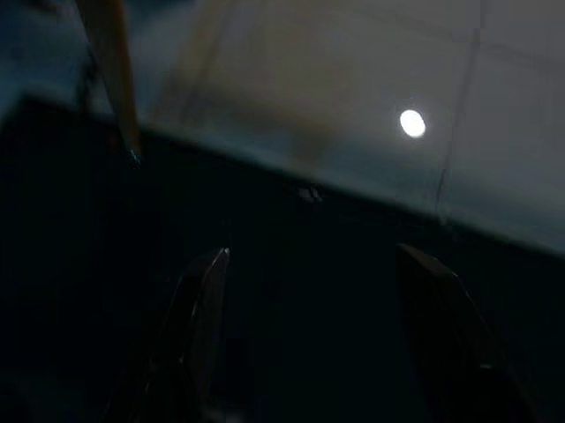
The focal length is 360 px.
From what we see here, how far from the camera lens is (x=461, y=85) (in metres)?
0.85

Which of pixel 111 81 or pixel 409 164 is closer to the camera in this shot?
pixel 111 81

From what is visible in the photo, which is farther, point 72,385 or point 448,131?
point 448,131

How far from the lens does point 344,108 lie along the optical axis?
833 mm

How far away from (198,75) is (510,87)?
729 mm

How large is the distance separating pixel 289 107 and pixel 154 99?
1.000 feet

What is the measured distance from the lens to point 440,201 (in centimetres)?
78.5

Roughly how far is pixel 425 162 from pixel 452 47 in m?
0.30

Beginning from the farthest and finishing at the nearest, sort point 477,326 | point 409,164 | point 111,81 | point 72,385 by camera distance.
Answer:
point 409,164, point 72,385, point 111,81, point 477,326

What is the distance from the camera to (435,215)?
0.78 metres

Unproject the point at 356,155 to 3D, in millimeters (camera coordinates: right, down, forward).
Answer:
(162, -113, 807)

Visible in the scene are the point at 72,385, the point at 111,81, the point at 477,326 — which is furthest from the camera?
the point at 72,385

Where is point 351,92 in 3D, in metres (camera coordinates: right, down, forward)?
(0.158, -0.263, 0.840)

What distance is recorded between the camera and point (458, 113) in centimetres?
83.6

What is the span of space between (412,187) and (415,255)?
72.7cm

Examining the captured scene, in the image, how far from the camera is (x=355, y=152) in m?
0.81

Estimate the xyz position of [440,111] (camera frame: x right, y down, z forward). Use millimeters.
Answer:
(361, -219, 836)

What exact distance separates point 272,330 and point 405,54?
695 millimetres

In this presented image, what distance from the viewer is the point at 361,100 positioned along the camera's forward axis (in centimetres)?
83.7

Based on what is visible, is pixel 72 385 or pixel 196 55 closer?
pixel 72 385

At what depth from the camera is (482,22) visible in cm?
88.2

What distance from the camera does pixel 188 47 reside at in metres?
0.85

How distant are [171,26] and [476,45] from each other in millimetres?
727
